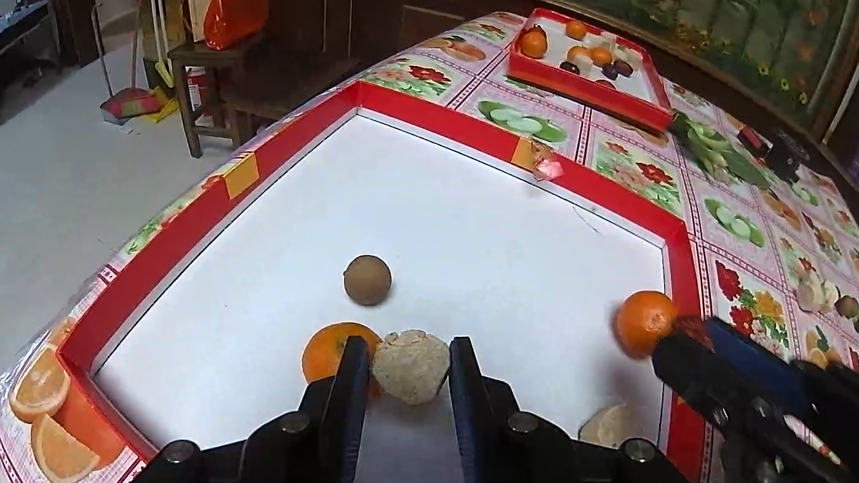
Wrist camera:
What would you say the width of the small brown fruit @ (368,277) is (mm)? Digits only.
21
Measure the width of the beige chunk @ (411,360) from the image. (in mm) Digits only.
22
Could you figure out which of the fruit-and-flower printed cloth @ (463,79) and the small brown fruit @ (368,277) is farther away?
fruit-and-flower printed cloth
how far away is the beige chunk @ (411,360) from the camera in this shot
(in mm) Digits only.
115
